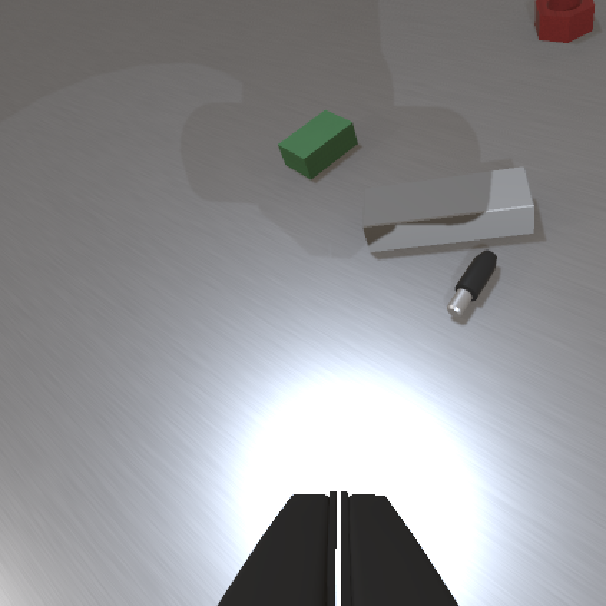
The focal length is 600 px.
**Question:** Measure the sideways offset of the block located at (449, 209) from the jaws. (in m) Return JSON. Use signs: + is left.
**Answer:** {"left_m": -0.061}

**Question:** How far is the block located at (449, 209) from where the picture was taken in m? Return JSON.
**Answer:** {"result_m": 0.330}

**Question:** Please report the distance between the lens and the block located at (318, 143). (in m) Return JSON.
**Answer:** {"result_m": 0.405}

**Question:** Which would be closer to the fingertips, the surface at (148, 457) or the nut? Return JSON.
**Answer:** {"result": "surface at (148, 457)"}

